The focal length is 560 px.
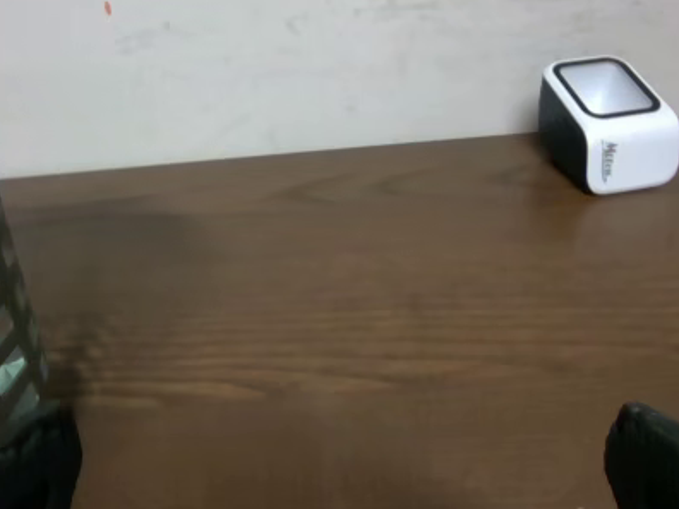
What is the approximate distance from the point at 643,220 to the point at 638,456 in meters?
0.42

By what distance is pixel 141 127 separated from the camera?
1.968 ft

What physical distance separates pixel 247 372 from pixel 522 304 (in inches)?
7.31

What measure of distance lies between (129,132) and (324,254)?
301 millimetres

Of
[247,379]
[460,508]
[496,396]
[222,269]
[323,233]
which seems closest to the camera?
[460,508]

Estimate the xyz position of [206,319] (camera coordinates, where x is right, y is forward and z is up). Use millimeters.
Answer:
(-92, 387, -45)

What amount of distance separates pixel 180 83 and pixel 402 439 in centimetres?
44.2

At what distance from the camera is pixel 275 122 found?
602 millimetres

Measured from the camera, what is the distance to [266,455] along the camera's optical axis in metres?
0.29

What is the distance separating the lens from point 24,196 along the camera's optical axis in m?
0.58

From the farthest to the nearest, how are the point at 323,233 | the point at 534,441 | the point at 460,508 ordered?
the point at 323,233 → the point at 534,441 → the point at 460,508

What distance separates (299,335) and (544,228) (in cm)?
22.2

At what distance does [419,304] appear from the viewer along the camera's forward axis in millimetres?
384

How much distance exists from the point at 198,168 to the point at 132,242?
148mm

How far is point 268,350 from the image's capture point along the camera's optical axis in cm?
35.8

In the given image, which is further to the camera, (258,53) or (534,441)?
(258,53)

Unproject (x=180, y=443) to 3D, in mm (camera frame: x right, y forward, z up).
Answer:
(-85, 302, -101)

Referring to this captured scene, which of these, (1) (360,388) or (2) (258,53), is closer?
(1) (360,388)

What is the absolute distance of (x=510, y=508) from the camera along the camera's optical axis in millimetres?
258

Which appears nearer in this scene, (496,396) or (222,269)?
(496,396)

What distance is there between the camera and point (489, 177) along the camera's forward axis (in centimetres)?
53.4

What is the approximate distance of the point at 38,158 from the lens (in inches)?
24.19

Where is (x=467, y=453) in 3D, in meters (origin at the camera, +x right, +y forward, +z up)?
(0.064, 0.284, -0.100)
